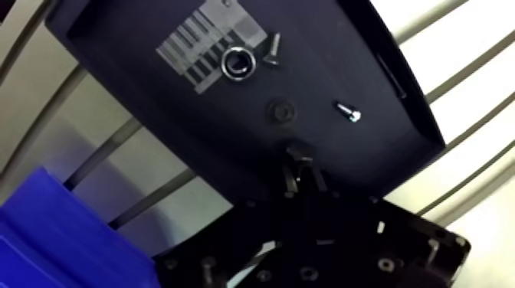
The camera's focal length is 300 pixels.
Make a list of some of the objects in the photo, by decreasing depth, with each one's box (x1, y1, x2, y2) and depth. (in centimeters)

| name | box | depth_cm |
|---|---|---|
| metal screw | [336, 102, 362, 123] | 16.4 |
| blue plastic bin | [0, 169, 159, 288] | 16.3 |
| black plastic tray | [47, 0, 444, 202] | 16.2 |
| silver metal ring | [221, 46, 257, 82] | 15.0 |
| metal screw | [263, 33, 281, 66] | 14.6 |

